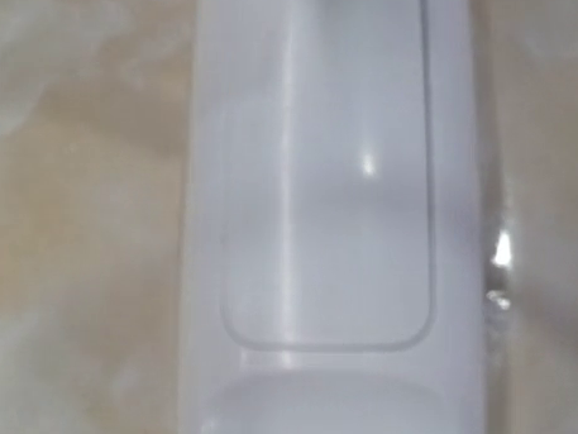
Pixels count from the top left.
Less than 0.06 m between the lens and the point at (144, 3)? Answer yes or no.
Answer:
No.
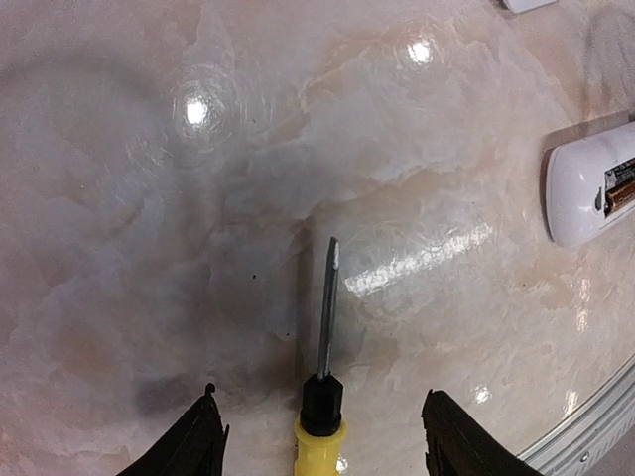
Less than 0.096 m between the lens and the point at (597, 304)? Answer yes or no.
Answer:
No.
